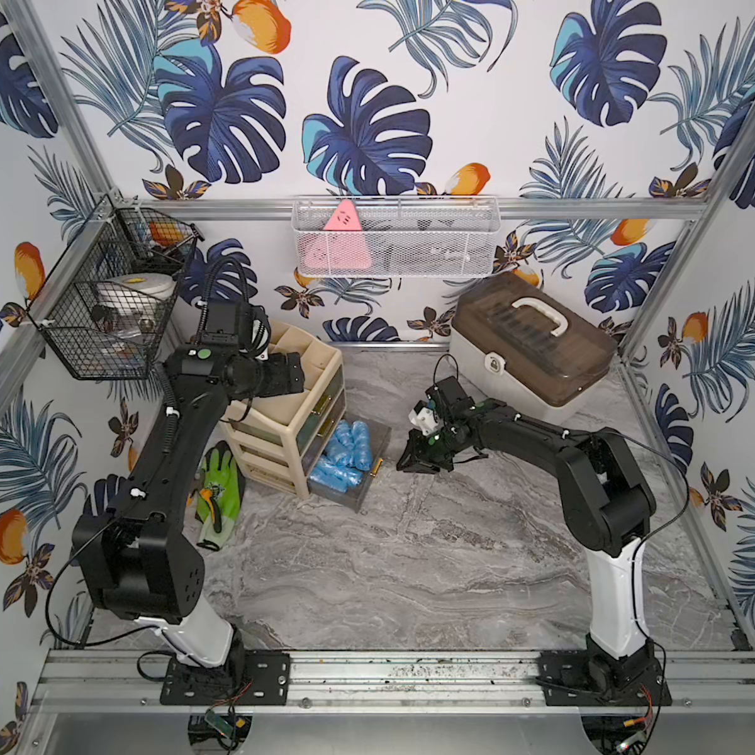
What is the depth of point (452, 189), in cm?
94.5
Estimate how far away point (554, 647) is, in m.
0.797
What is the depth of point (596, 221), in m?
1.004
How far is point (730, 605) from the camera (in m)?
0.869
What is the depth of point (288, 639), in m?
0.803
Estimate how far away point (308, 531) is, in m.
0.926
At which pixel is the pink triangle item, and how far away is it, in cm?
(342, 236), 94.3 cm
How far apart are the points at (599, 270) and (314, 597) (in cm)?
95.2
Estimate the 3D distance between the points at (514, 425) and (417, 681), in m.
0.455
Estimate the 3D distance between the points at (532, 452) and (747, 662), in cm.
56.9
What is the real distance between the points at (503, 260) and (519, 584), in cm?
70.0
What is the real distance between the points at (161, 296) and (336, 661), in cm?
69.7
